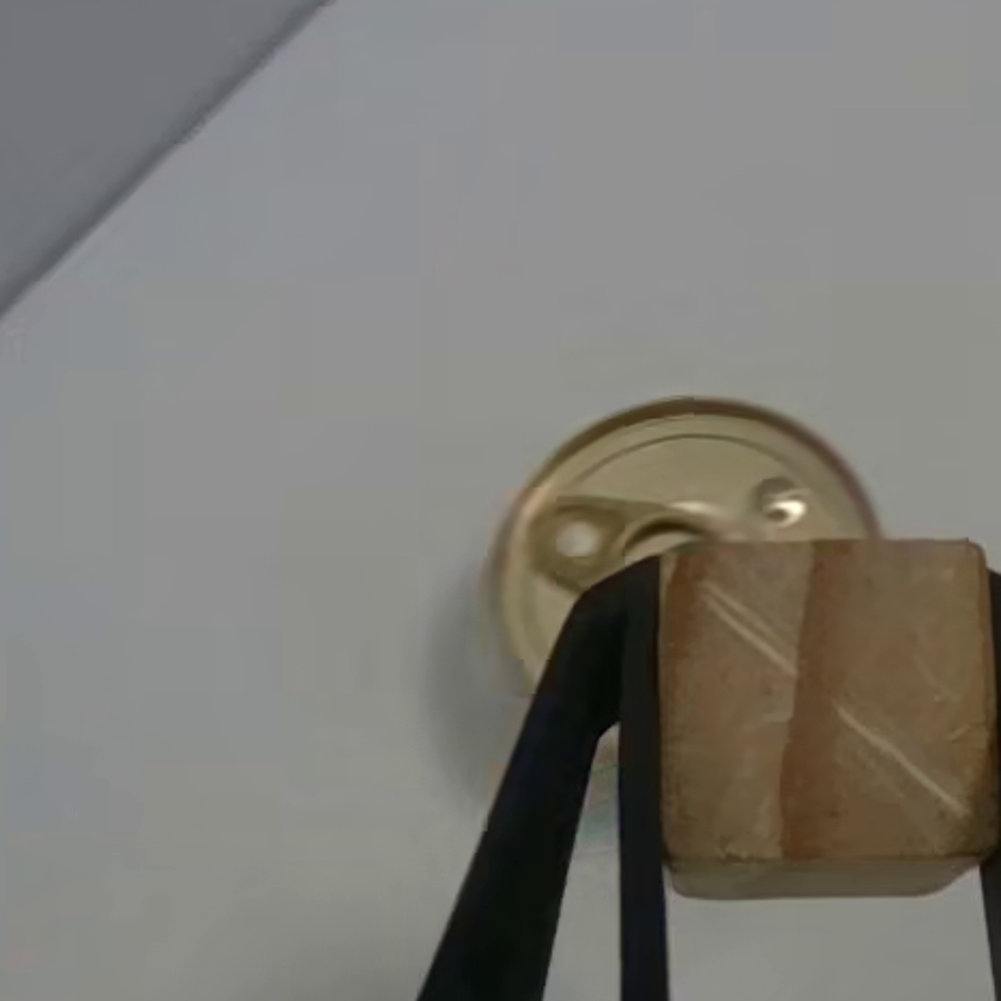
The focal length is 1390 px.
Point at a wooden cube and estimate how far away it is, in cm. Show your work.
Pixel: (823, 634)
Edge pixels: (825, 543), (832, 895)
Span in pixels = √((832 − 825)² + (895 − 543)²) = 352 px
Actual span ≈ 2.7 cm
Distance from the camera = focal length × actual span / span in pixels = 1390 × 2.7 / 352 = 10.7 cm
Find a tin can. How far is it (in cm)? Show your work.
Pixel: (688, 473)
Edge pixels: (490, 586), (821, 441)
Span in pixels = √((821 − 490)² + (586 − 441)²) = 361 px
Actual span ≈ 6.3 cm
Distance from the camera = focal length × actual span / span in pixels = 1390 × 6.3 / 361 = 24.3 cm
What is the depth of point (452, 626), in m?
0.279
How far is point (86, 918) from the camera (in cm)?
26.3
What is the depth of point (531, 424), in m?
0.296
